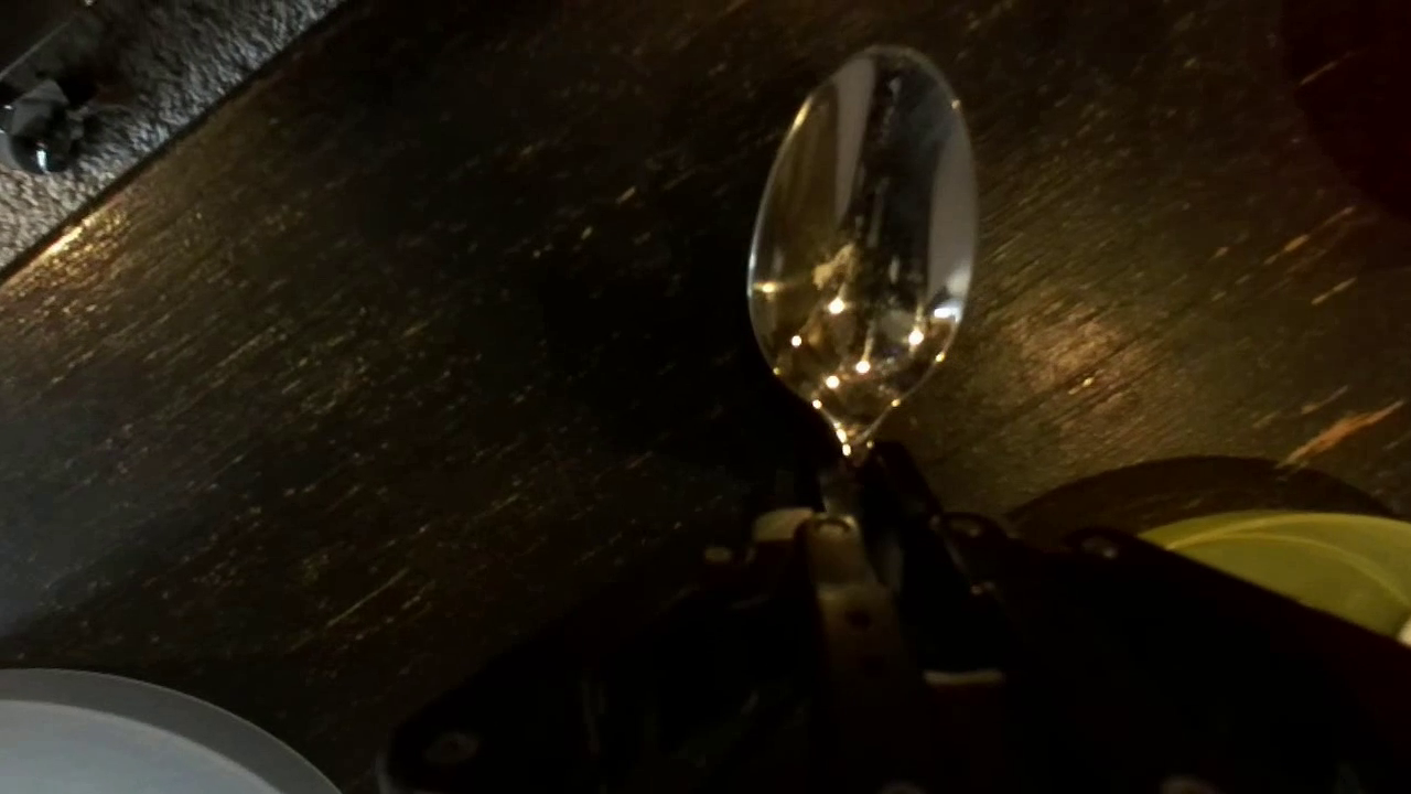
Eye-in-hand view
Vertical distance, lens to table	179 mm
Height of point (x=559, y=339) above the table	0 mm
